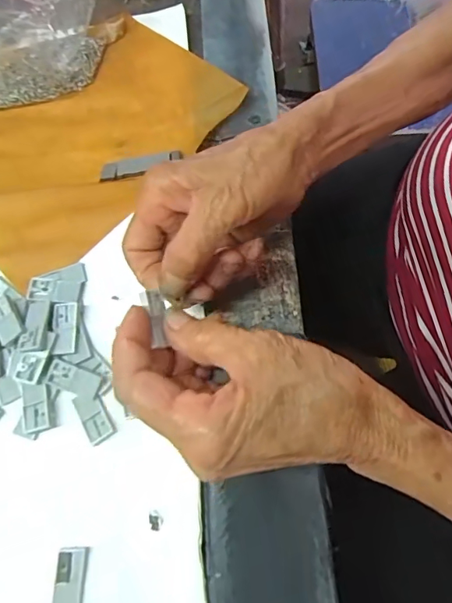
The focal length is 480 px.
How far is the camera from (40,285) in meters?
0.300

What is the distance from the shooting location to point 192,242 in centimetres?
23.1

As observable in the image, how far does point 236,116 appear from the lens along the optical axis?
1.061ft

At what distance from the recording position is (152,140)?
0.330 m

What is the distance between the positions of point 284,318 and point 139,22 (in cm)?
26.5

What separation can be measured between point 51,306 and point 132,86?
0.560 ft

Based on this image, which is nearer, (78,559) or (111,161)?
(78,559)

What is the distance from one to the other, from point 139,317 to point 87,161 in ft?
0.517

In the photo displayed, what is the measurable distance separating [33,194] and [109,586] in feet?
0.737

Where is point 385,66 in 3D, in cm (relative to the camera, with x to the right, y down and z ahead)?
(9.9, -14.6, 26.8)

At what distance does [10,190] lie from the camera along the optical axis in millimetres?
333

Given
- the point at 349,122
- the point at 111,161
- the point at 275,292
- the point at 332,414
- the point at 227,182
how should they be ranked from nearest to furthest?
the point at 332,414 → the point at 227,182 → the point at 349,122 → the point at 275,292 → the point at 111,161

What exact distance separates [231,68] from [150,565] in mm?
306

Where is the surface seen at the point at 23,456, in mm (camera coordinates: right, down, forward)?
(-103, 76, 289)

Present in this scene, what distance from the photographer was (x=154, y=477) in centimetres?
27.5

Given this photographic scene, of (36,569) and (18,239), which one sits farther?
(18,239)

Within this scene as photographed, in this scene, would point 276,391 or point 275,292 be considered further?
point 275,292

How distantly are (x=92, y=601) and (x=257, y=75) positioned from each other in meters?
0.320

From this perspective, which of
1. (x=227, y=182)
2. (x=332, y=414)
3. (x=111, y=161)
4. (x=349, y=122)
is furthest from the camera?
(x=111, y=161)

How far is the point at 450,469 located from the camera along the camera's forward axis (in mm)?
205

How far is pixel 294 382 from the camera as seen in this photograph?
0.203 m

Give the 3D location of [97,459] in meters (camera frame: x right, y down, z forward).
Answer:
(-0.064, 0.077, 0.283)

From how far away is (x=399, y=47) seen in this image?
0.922ft
